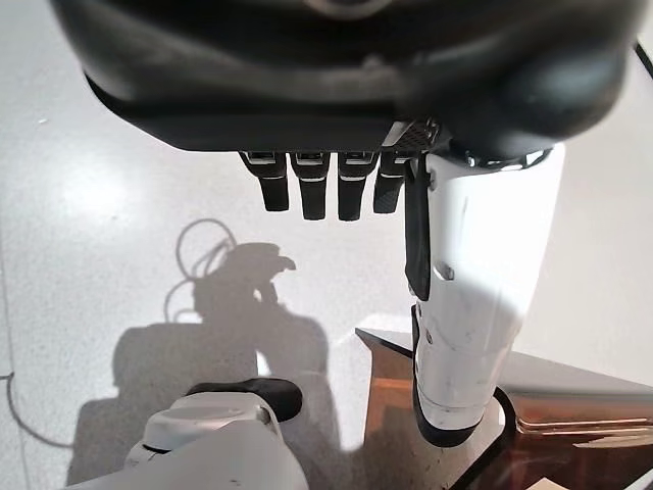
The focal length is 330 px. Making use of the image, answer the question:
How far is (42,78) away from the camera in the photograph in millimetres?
585

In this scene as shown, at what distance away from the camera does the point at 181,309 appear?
554mm

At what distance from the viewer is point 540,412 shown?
29.9 cm

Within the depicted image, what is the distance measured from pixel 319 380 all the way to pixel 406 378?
0.564ft

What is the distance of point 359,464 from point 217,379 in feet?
0.942

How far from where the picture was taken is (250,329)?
0.578 metres

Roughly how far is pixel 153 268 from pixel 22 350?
0.207 metres

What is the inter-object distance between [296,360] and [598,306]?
754 mm

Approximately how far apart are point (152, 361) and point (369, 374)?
0.370 metres

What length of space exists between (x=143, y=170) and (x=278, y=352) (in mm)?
404

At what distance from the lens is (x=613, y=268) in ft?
2.815

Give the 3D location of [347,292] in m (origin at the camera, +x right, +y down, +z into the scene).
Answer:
(0.024, 0.102, 0.648)

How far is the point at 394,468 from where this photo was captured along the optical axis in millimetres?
590

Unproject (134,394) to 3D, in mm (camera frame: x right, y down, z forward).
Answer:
(-308, 236, 508)

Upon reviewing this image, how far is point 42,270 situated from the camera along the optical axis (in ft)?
1.696

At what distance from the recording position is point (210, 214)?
60.9 centimetres

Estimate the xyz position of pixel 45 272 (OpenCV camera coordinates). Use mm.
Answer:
(-453, 49, 517)

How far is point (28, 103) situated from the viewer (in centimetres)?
56.9
